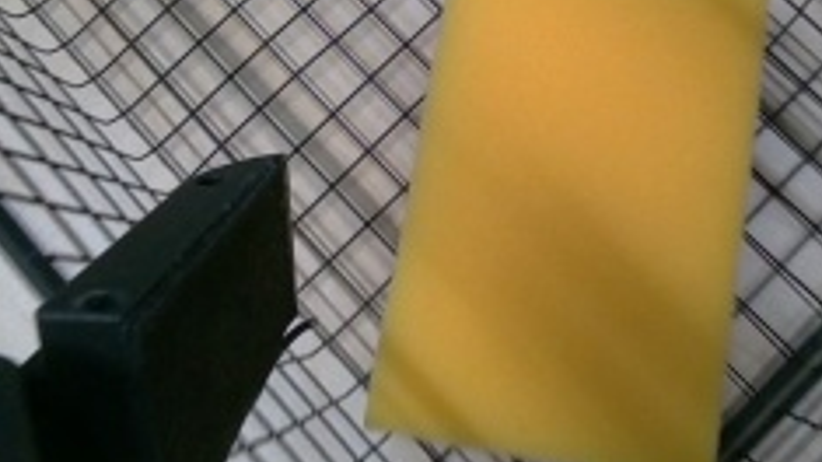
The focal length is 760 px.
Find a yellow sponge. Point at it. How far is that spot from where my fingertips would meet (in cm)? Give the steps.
Where the fingertips would meet: pixel (573, 183), depth ≈ 11.2 cm
Yellow sponge: pixel (557, 316), depth ≈ 14.9 cm
Ahead = object depth − fingertip depth = 14.9 − 11.2 = 3.7 cm
Right of the fingertips ≈ 0.0 cm
Down from the fingertips ≈ 2.8 cm
Distance = √(ahead² + right² + down²) = √(3.7² + 0.0² + 2.8²) = 4.6 cm
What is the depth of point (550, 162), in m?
0.157
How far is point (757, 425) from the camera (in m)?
0.176
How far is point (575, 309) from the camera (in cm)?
14.9
